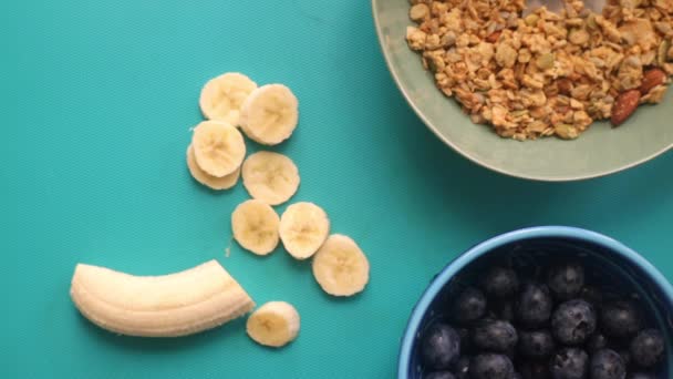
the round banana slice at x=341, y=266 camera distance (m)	0.588
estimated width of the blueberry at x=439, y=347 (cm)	1.7
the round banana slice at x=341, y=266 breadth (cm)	2.9
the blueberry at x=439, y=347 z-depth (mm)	549
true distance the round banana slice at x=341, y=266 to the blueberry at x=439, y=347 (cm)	6.6
